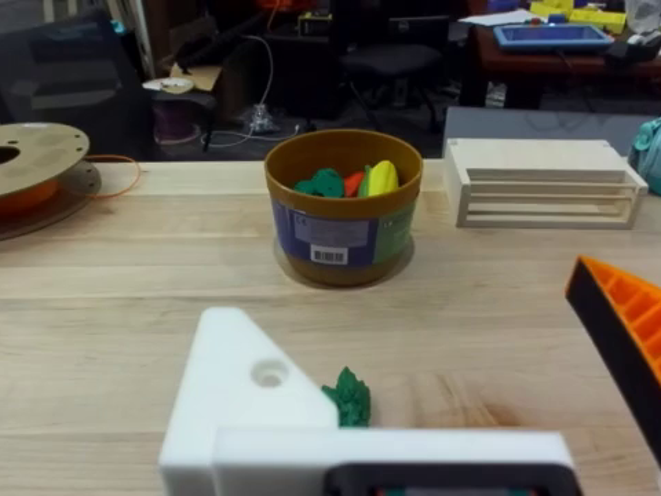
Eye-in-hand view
The depth of the yellow-orange bucket near (343, 207) is thirty-nine centimetres.
Of the dark-green vegetable near (347, 397) and the surface at (263, 193), the one farther from the camera is the surface at (263, 193).
Judging by eye, the surface at (577, 138) is one hundred forty-three centimetres from the camera.
Seen from the camera, the surface at (595, 102) lies at a depth of one hundred fifty-eight centimetres.
Relative to the camera, the surface at (533, 233) sits at a depth of fifty-two centimetres.
The range from the camera to the surface at (43, 401) is thirty-six centimetres.
Of the surface at (537, 117) and the surface at (37, 430), the one in front from the camera's view is the surface at (37, 430).
